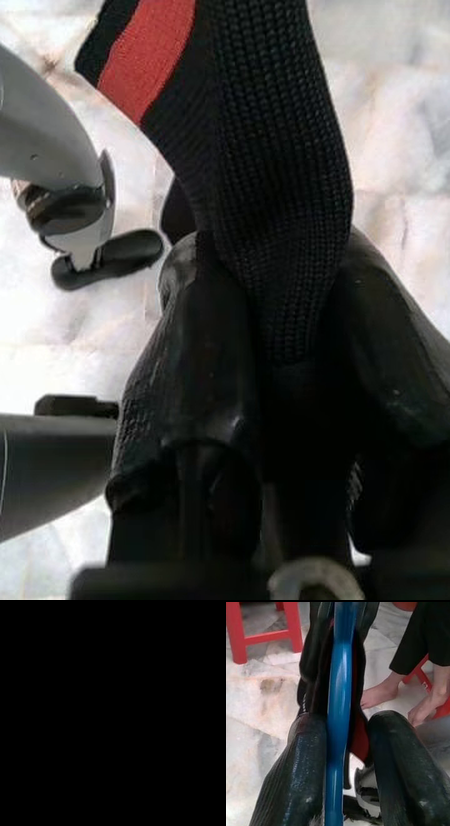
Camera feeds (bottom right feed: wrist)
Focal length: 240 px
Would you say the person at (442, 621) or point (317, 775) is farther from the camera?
person at (442, 621)
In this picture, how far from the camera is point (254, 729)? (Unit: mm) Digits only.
931
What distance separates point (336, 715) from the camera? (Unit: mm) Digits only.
94
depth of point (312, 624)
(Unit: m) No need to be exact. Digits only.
0.13
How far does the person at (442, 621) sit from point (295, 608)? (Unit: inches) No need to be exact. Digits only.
24
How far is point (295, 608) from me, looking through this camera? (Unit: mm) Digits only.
1021
